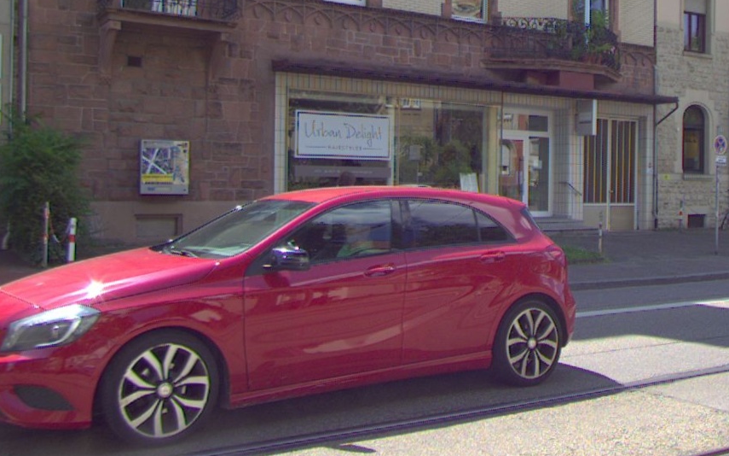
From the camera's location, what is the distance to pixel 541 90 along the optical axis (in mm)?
21517

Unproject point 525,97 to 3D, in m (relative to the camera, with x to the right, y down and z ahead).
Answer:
(4.18, -3.21, 21.19)

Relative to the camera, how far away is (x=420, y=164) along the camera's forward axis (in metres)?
23.1

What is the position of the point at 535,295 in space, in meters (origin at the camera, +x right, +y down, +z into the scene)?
(1.29, 0.48, 6.23)

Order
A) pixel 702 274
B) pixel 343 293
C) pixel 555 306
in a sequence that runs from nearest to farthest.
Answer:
pixel 343 293
pixel 555 306
pixel 702 274

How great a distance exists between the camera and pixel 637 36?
75.6 ft

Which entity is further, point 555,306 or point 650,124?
point 650,124

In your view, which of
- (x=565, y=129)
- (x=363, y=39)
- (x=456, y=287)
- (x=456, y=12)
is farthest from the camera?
(x=565, y=129)

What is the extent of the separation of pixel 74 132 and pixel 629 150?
50.0ft

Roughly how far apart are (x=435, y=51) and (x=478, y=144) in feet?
8.57

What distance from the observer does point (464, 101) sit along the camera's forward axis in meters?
21.3

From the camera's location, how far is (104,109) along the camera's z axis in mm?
16600

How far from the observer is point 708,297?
34.7 feet

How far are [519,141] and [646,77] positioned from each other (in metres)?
4.62

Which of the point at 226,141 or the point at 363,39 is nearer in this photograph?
the point at 226,141

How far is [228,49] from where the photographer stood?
17604mm

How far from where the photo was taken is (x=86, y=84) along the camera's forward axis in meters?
16.4

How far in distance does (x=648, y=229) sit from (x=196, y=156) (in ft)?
38.2

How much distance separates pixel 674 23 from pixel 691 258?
1071 cm

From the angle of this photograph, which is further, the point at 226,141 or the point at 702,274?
the point at 226,141

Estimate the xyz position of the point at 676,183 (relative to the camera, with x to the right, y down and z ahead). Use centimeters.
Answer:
(924, -126, 2398)

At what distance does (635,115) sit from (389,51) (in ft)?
27.4

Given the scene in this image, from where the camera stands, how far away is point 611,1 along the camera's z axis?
73.7ft
